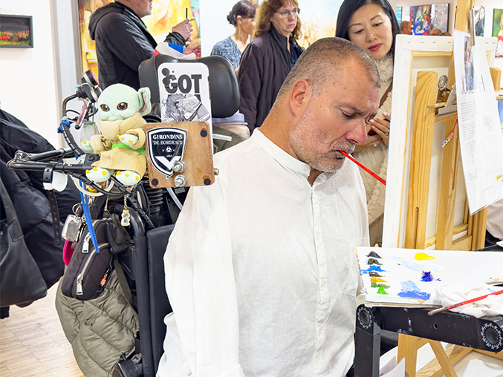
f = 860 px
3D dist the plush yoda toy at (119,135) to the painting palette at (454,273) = 2 feet.
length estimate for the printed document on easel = 1 foot.
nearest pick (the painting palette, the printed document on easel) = The painting palette.
